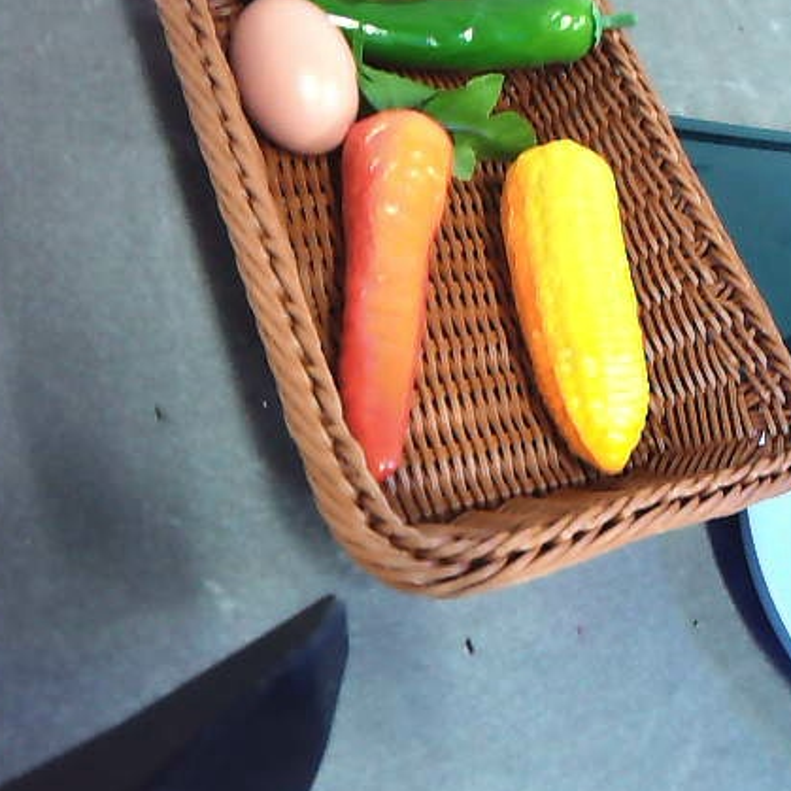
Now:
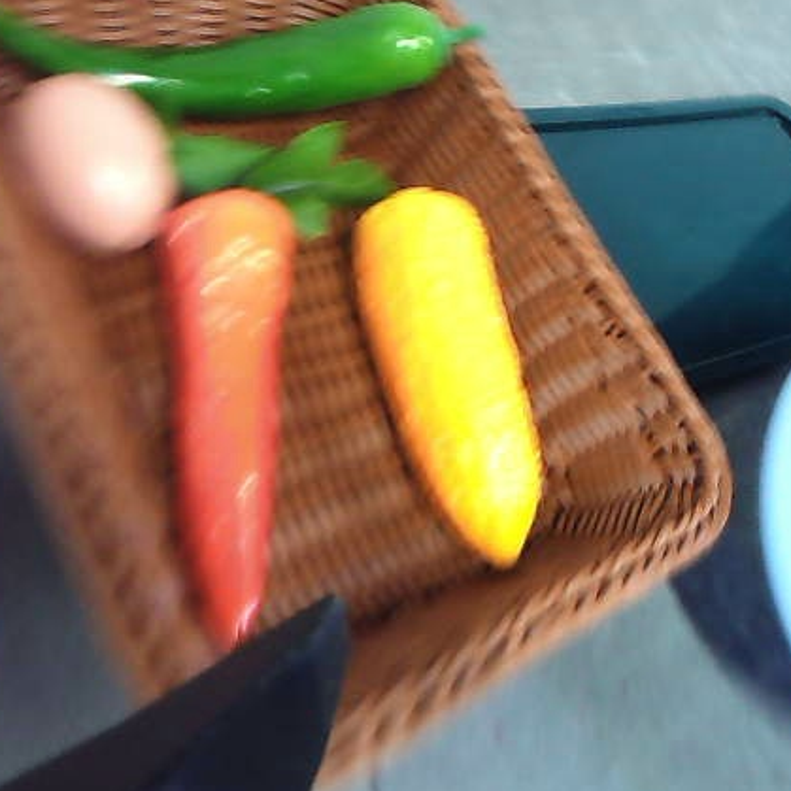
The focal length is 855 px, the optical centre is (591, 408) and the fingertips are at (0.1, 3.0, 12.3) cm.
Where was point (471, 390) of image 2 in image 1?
[596, 314]
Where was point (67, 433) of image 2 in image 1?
[272, 264]
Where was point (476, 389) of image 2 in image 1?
[600, 314]
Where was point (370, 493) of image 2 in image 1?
[497, 398]
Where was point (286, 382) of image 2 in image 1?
[435, 289]
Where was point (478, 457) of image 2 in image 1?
[598, 371]
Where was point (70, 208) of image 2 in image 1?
[273, 107]
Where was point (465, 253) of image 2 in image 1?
[603, 197]
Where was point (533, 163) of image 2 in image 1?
[663, 138]
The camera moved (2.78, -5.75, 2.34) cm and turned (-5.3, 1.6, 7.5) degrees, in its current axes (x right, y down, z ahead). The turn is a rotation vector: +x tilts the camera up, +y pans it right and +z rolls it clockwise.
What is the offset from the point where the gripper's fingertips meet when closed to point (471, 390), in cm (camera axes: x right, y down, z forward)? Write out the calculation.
Same point in image 1: (596, 314)
Lens distortion: small
With the camera's turn undone = (596, 314) rotated by (5.3, -1.6, -7.5) degrees = (554, 235)
Shift in y = 235 - 390 = -155 px
Pixels from centre = 235 - 408 = -173 px
Depth = (focal length * move down - pixels from centre * move ahead) / shift = (855 * (-5.75) - (-173) * 2.34) / (-155) = (-4916.25 - (-404.82)) / (-155) = -4511.43 / (-155) = 29.1 cm
Right of the camera = (x - centre x) * depth / focal length = (471 - 591) * 29.1 / 855 = -4.1 cm
Down from the camera = (y - centre y) * depth / focal length = (390 - 408) * 29.1 / 855 = -0.6 cm
Offset = (right, down, depth) - fingertips = (-4.1, -0.6, 29.1) - (0.1, 3.0, 12.3) = (-4.2, -3.6, 16.8) cm
Between the fingers? no
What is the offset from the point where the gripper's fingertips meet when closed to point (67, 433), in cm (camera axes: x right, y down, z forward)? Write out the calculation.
Same point in image 1: (272, 264)
Lens distortion: small
With the camera's turn undone = (272, 264) rotated by (5.3, -1.6, -7.5) degrees = (217, 225)
Shift in y = 225 - 433 = -208 px
Pixels from centre = 225 - 408 = -183 px
Depth = (focal length * move down - pixels from centre * move ahead) / shift = (855 * (-5.75) - (-183) * 2.34) / (-208) = (-4916.25 - (-428.22)) / (-208) = -4488.03 / (-208) = 21.6 cm
Right of the camera = (x - centre x) * depth / focal length = (67 - 591) * 21.6 / 855 = -13.2 cm
Down from the camera = (y - centre y) * depth / focal length = (433 - 408) * 21.6 / 855 = 0.6 cm
Offset = (right, down, depth) - fingertips = (-13.2, 0.6, 21.6) - (0.1, 3.0, 12.3) = (-13.3, -2.4, 9.3) cm
Between the fingers? no
